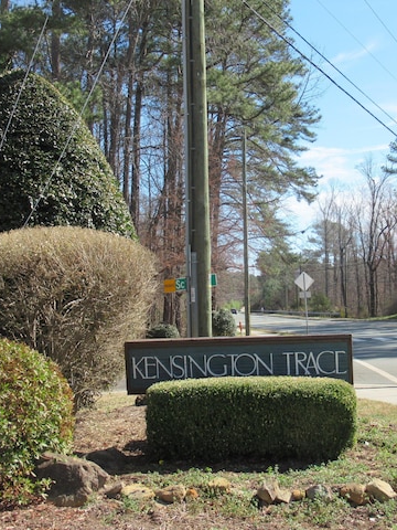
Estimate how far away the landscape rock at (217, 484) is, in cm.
435.2
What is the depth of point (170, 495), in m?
4.24
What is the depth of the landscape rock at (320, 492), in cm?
427.0
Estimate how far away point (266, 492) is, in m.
4.23
